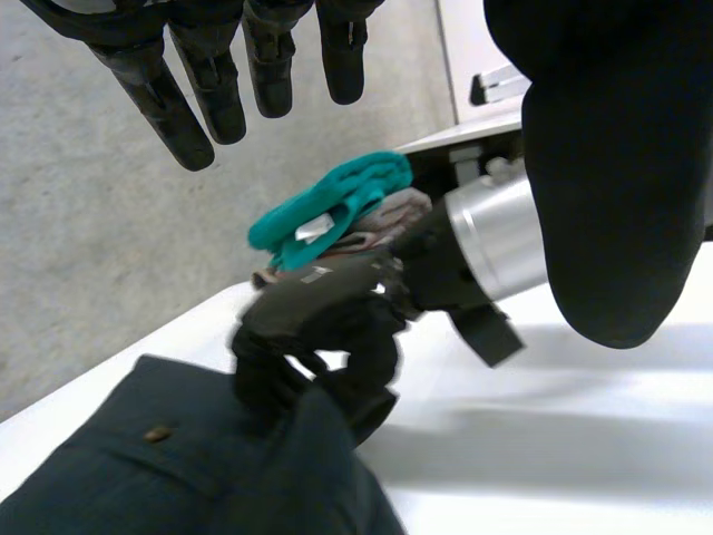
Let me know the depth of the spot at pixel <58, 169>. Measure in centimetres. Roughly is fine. 63
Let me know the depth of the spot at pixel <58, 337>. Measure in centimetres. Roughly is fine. 62
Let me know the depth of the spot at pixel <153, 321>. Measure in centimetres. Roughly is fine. 75
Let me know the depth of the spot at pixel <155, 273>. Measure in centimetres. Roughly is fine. 76
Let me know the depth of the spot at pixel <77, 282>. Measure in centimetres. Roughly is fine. 65
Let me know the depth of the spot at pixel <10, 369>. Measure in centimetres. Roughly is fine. 57
